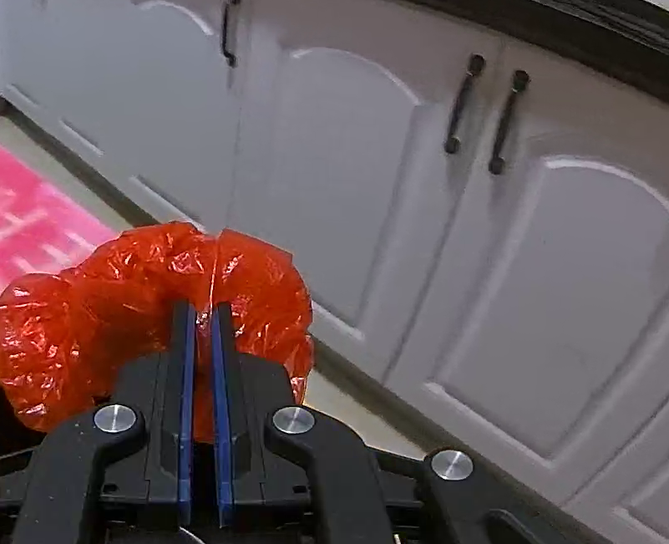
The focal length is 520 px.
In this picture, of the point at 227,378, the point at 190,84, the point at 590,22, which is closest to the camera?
the point at 227,378

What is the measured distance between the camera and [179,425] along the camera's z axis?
8.1cm

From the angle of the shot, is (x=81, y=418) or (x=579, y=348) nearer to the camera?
(x=81, y=418)

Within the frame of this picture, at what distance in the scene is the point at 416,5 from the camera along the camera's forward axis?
555mm

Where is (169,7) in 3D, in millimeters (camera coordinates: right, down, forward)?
(-278, -471, 791)

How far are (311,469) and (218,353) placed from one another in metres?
0.037

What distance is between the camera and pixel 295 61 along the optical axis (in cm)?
69.7

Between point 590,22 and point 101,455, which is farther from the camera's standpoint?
point 590,22

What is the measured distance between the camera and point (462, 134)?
1.975ft

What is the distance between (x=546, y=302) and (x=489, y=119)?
24.0cm

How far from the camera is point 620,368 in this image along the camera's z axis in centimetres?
59.2

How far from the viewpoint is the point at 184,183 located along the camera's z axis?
0.989 m

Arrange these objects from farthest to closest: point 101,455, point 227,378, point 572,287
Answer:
point 572,287 → point 227,378 → point 101,455

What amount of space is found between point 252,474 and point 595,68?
21.34 inches

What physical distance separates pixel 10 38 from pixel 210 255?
5.372 feet

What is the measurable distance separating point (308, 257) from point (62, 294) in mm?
735

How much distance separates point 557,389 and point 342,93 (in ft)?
1.682

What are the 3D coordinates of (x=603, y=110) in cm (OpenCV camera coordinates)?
(30.4, -15.5, 48.6)

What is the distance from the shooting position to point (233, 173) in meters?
0.887

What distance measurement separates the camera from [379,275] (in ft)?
2.567

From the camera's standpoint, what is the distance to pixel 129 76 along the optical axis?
951mm

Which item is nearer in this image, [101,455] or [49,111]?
[101,455]

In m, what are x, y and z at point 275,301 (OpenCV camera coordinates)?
(-0.015, 0.008, 0.133)
